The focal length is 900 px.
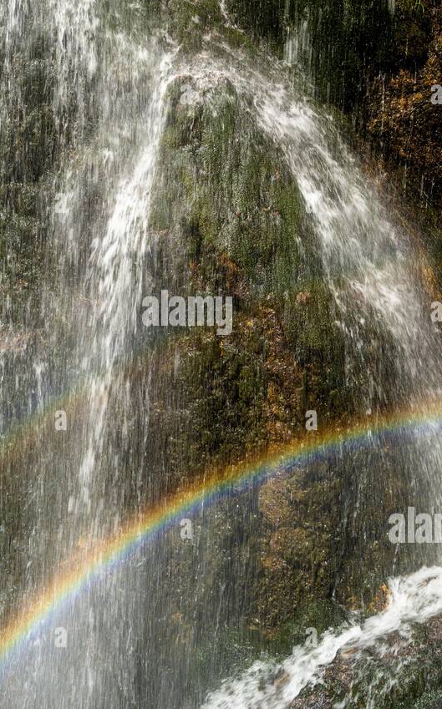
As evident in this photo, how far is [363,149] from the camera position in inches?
292

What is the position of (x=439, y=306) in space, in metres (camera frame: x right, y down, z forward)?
(1.76, -0.39, 7.30)

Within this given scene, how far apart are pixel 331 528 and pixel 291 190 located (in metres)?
2.46

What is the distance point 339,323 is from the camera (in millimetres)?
6497

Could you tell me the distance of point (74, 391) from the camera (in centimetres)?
623

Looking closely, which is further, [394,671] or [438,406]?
[438,406]

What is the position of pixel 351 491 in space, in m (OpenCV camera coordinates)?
(0.92, 0.97, 6.39)

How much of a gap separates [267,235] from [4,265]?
1885 mm

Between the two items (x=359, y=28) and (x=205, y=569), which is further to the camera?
(x=359, y=28)

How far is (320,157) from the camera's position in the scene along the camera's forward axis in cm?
704

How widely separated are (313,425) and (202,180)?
1907mm

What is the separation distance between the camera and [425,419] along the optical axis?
683 cm

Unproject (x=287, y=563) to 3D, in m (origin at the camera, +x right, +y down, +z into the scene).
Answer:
(0.46, 1.44, 6.21)

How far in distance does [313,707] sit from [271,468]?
157 centimetres

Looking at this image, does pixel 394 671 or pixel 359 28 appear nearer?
pixel 394 671

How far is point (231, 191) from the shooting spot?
643 cm

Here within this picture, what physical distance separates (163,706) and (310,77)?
497 cm

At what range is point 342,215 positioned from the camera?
691 centimetres

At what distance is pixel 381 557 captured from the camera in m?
6.47

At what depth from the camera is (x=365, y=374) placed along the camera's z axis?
654 centimetres

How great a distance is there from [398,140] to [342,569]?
3583 millimetres
